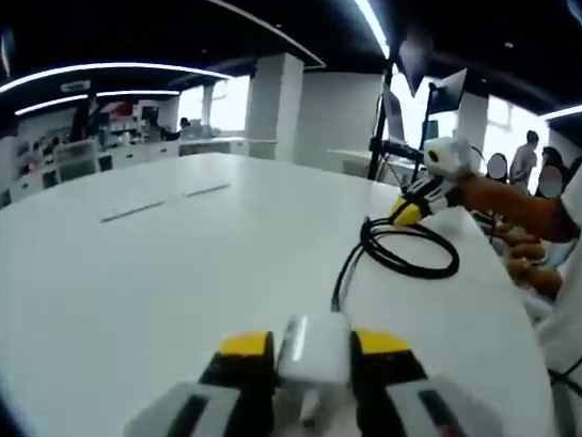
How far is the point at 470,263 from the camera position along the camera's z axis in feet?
0.806

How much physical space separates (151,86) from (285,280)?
7.346 m

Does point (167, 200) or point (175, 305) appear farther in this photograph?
point (167, 200)

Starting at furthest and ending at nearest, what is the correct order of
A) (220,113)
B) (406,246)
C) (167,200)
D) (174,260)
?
1. (220,113)
2. (167,200)
3. (406,246)
4. (174,260)

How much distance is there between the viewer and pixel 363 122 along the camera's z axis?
4.511 m

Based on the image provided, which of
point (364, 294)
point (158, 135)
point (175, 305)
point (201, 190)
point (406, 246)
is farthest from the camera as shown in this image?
point (158, 135)

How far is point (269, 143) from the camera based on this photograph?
4.219 meters

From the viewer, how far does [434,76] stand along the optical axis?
310.5 centimetres

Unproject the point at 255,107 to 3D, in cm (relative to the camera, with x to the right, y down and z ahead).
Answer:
(-76.9, -232.1, 427.1)

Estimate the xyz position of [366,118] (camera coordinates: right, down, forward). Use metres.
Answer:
(1.639, -2.253, 4.444)

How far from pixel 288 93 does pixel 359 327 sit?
15.371ft

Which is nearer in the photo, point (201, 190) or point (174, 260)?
point (174, 260)

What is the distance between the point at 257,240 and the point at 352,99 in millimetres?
5236

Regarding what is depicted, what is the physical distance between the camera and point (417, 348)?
12.4 cm

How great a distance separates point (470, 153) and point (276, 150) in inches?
167.59

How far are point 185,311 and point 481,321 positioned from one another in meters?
0.265

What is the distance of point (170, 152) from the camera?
221.6 centimetres

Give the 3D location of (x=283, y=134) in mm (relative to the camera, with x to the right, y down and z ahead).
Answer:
(-171, -1709, 4343)

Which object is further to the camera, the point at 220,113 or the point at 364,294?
the point at 220,113

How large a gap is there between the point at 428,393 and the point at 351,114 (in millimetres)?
5335

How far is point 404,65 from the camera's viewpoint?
0.605m

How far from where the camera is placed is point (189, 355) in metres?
0.113

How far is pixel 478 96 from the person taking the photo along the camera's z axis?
9.388ft
